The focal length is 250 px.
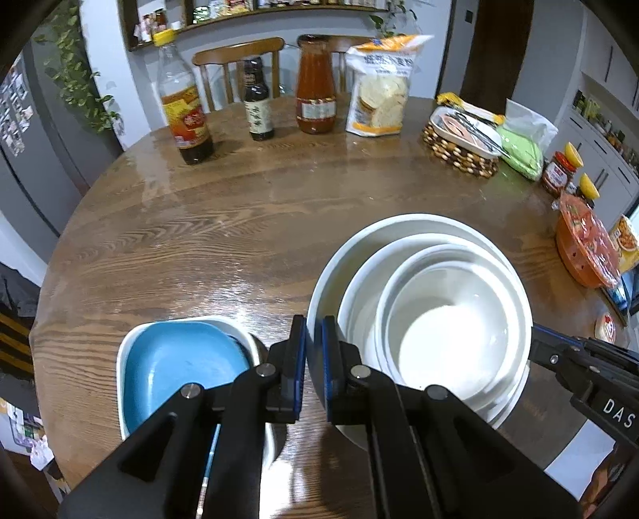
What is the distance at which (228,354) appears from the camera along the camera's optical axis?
0.564 ft

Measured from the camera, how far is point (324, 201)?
0.978 feet

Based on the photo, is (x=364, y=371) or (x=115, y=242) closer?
(x=364, y=371)

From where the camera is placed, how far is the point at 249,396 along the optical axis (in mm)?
63

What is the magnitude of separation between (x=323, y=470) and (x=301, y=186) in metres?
0.32

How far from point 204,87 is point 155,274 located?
3.609 ft

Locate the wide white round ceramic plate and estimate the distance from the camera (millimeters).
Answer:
(332,272), 119 millimeters

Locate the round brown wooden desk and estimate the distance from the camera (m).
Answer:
(208, 240), 0.267 m

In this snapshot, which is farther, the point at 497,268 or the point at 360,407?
the point at 497,268

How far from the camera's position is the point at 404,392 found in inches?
2.75

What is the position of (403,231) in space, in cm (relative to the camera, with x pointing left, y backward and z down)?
(-4.7, -13.2, -1.7)

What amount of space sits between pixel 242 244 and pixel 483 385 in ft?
0.84

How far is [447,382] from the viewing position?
0.373 ft

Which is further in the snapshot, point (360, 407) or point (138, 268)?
point (138, 268)

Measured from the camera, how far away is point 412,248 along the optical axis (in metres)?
0.13

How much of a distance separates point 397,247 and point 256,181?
0.854ft

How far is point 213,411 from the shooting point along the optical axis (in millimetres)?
62

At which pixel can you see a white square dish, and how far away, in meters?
[124, 347], 0.162 meters

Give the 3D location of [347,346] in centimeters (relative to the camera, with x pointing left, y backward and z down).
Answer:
(-1.1, -9.3, 3.4)

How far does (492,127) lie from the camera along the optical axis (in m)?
0.38
